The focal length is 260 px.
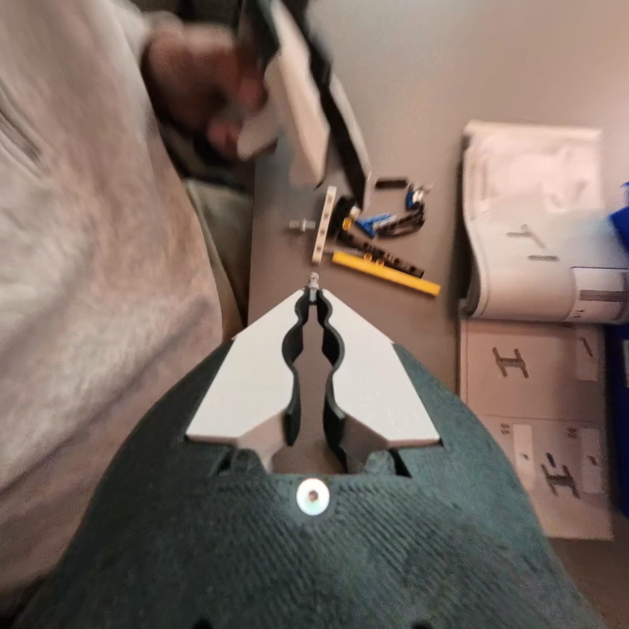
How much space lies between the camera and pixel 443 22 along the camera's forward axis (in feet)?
0.876

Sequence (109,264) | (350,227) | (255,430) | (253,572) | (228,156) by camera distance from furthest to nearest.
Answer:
(350,227) > (228,156) > (109,264) > (255,430) > (253,572)

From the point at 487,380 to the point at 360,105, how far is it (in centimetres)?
29.0

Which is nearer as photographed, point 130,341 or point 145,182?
point 130,341

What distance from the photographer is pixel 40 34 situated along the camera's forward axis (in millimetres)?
159

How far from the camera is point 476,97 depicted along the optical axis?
26.1 cm

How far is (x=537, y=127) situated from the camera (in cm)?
25.6

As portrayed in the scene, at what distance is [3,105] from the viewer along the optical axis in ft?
0.490

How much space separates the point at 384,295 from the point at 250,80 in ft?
0.609

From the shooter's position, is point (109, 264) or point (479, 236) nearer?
point (109, 264)

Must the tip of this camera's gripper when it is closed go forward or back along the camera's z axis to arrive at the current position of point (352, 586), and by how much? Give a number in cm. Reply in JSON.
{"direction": "back", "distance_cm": 11.3}

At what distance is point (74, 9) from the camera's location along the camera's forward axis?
0.165m

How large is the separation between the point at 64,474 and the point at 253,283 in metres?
0.190

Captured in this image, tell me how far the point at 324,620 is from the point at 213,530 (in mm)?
21

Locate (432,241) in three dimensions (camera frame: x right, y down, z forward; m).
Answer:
(0.113, -0.070, 0.252)

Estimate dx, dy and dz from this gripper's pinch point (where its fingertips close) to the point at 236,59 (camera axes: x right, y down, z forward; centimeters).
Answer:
(-4.9, -14.7, 1.5)

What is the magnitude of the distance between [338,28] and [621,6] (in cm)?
28.3

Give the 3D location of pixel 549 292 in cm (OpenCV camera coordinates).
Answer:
(18.9, -1.8, 21.2)

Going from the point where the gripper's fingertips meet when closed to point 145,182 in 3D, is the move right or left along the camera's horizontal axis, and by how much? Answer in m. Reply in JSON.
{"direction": "left", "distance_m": 0.136}

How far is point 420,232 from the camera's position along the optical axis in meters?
0.253

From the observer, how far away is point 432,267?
25.0 cm

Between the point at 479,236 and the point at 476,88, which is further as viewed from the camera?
the point at 476,88

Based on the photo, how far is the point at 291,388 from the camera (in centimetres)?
7.6

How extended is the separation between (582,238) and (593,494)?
0.219 metres

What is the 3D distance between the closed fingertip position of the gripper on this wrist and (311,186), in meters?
0.153

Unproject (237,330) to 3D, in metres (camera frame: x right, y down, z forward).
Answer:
(-0.079, 0.016, 0.269)

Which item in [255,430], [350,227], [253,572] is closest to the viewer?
[253,572]
